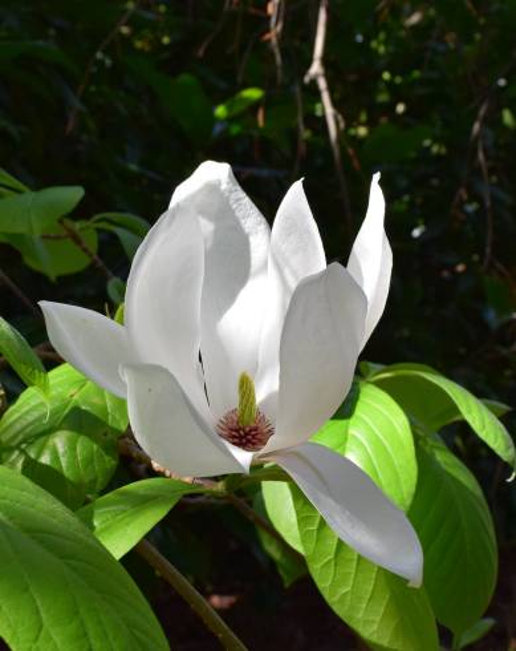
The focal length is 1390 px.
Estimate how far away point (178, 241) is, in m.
0.474
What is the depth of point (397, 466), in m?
0.550
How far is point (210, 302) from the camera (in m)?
0.529
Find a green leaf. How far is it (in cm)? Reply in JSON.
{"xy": [454, 537], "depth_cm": 57.9}
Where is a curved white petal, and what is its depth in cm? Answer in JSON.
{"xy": [227, 278], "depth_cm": 53.0}
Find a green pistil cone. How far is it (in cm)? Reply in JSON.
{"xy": [247, 400], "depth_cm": 51.7}
